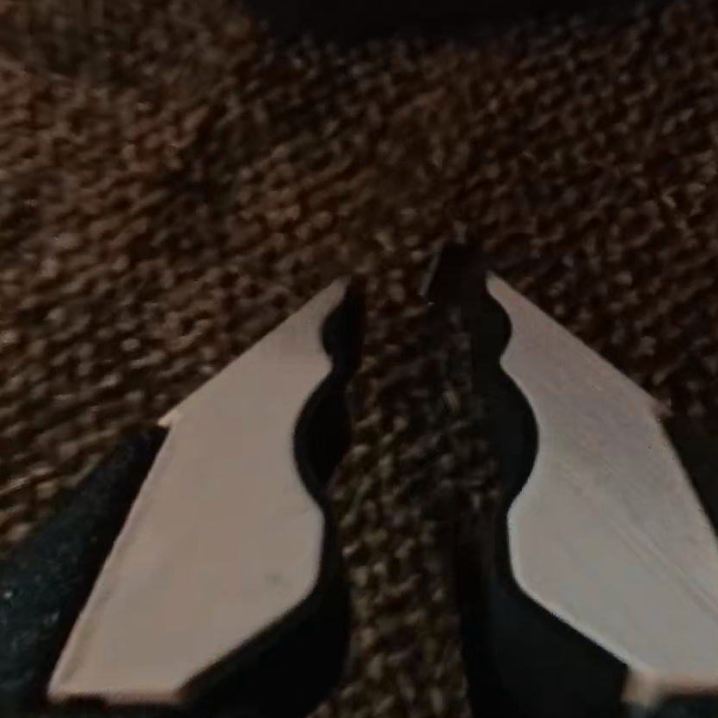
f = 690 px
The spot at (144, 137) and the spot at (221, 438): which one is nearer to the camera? the spot at (221, 438)
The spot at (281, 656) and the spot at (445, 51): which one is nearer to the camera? the spot at (281, 656)
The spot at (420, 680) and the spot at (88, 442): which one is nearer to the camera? the spot at (420, 680)
